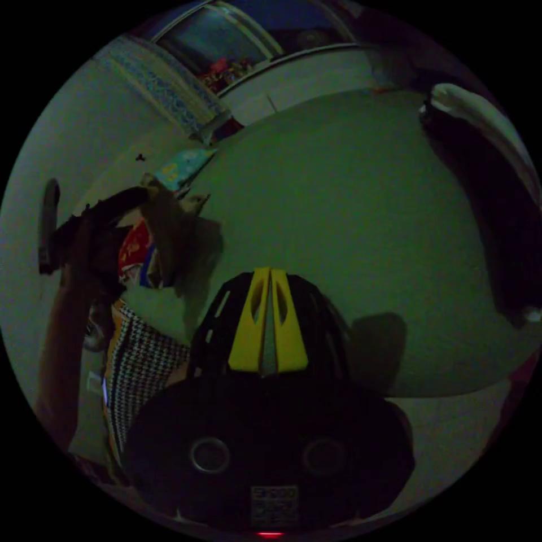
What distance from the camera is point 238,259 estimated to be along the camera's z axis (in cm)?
31.2

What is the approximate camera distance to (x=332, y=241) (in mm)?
215

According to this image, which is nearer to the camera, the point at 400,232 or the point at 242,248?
the point at 400,232

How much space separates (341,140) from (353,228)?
309mm

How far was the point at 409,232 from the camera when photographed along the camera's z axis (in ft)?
0.50

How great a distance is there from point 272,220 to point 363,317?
0.24 meters

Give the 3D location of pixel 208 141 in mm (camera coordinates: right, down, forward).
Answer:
(-803, -1718, 1512)

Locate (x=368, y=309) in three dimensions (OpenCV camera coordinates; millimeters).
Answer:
(110, 37, 158)

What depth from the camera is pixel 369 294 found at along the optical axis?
0.534 ft

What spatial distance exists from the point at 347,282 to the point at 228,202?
1.352 feet

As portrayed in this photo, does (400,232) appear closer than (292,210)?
Yes

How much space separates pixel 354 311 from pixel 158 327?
2.027 feet

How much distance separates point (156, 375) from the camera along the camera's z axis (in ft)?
2.25

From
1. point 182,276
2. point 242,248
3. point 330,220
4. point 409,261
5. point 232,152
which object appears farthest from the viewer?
point 232,152

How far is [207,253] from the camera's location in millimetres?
388

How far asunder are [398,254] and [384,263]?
0.074 ft

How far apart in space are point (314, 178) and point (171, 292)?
511 mm

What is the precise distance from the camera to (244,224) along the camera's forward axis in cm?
34.9

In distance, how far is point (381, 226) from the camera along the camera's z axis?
0.18m

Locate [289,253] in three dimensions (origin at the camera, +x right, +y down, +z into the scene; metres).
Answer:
(0.029, -0.036, 0.250)

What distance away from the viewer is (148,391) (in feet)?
2.03

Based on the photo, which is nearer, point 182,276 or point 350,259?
point 350,259

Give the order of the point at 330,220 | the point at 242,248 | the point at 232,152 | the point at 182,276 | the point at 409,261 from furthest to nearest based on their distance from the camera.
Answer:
the point at 232,152 > the point at 182,276 > the point at 242,248 > the point at 330,220 > the point at 409,261
